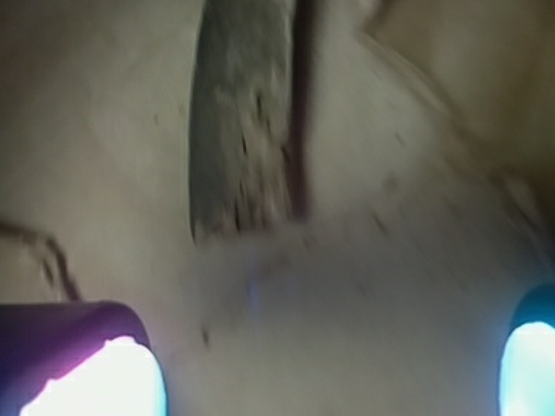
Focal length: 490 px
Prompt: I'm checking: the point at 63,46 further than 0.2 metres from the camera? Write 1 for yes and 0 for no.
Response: 0

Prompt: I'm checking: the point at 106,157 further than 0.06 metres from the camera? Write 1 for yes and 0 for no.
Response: 1

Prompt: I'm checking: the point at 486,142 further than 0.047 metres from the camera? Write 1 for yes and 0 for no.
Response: 1

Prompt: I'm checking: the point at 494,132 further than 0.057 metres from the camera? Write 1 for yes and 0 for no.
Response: 1

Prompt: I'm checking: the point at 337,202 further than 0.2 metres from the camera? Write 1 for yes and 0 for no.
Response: 0

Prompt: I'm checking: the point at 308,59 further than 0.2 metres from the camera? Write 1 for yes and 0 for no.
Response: 0

